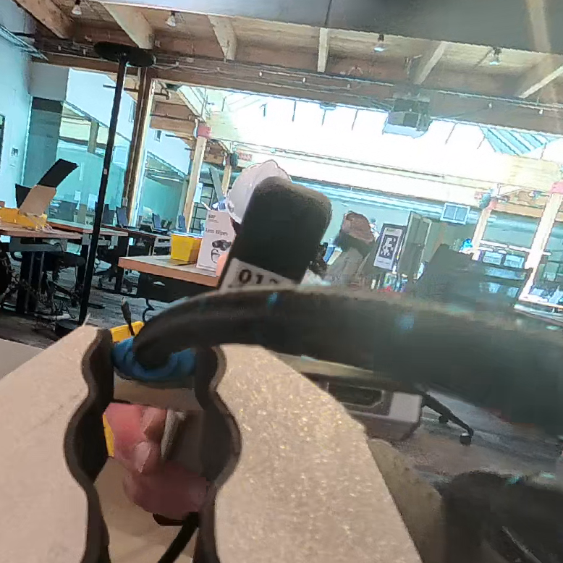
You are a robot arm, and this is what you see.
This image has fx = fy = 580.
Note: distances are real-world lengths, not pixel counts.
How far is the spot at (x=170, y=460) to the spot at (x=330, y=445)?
197 millimeters

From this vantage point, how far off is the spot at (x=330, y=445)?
93 millimeters

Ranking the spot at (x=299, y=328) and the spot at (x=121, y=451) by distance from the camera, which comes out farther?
The spot at (x=121, y=451)

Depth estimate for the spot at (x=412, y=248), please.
3330 millimeters

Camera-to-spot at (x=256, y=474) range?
84 millimeters

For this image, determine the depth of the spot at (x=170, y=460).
269 millimeters

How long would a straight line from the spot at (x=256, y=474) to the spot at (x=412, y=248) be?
3309 millimeters

